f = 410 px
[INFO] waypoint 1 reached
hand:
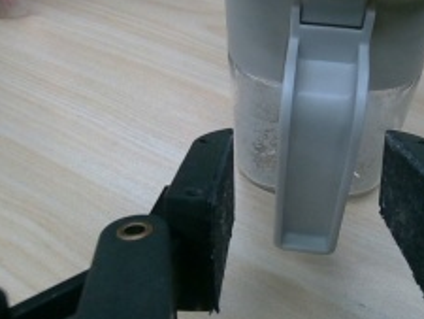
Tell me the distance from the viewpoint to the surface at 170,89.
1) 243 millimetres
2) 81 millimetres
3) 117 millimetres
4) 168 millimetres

1)

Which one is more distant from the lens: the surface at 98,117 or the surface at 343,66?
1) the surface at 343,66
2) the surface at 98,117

2)

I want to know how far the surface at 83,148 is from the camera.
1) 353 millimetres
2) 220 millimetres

2)

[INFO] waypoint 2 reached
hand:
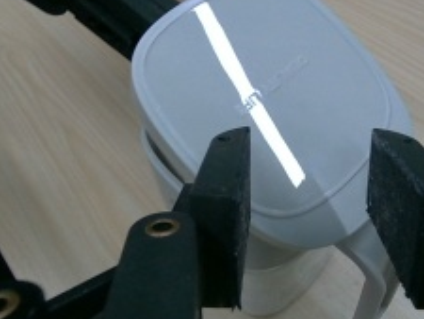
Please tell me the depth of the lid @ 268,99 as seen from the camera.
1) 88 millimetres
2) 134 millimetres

2)

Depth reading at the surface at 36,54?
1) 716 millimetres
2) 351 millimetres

2)

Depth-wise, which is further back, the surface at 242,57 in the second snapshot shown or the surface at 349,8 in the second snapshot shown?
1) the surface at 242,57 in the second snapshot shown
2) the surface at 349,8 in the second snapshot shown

2)

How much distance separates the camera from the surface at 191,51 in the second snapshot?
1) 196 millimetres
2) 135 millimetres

2)

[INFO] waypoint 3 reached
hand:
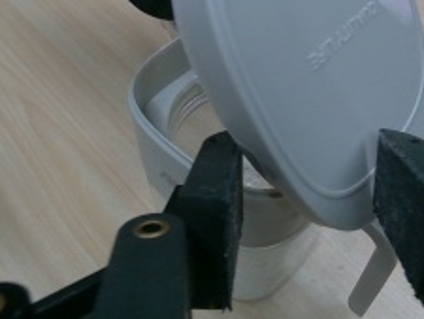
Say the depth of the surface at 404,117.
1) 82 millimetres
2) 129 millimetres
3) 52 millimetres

2)

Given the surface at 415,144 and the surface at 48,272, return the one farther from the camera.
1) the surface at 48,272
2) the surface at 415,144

1)

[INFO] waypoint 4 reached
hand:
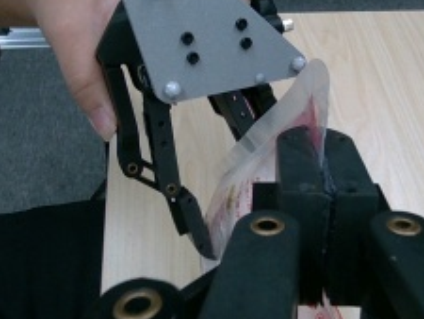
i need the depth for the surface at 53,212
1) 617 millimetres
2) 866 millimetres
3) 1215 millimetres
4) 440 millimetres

4)

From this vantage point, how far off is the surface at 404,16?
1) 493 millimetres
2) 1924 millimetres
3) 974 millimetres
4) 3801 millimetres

1)

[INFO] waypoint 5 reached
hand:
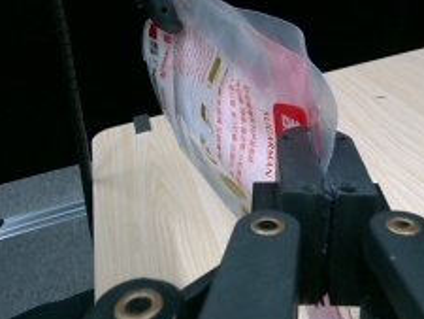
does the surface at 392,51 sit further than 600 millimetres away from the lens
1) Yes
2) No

1)

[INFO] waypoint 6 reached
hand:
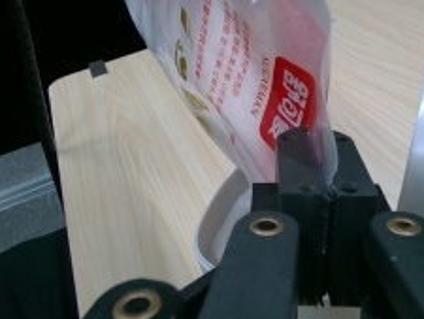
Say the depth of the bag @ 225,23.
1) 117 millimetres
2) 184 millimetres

1)

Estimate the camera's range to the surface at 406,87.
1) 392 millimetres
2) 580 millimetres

1)

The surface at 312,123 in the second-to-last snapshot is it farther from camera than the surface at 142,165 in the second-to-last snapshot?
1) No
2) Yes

1)

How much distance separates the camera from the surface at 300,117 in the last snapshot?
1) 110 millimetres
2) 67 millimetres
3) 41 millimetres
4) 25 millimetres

1)

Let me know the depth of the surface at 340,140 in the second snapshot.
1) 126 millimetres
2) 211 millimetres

1)

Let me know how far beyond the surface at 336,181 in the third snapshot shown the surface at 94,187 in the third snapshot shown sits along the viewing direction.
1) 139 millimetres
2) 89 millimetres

1)

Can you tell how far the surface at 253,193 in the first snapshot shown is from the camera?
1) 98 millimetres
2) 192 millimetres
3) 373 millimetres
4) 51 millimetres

2)

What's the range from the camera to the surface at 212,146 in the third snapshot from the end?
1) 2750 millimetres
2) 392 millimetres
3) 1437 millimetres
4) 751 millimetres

2)

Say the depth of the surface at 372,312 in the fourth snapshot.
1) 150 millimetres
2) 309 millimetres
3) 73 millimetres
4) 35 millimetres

3)

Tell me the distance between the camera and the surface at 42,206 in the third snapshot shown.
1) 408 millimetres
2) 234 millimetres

2)

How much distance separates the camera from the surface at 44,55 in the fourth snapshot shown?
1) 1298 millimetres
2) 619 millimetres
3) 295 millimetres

1)

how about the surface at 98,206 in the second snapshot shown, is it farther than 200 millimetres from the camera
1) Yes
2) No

1)

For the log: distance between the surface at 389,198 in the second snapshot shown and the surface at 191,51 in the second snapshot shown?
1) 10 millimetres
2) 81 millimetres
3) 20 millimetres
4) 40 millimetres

2)

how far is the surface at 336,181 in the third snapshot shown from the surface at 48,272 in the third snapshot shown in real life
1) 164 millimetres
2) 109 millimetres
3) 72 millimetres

1)

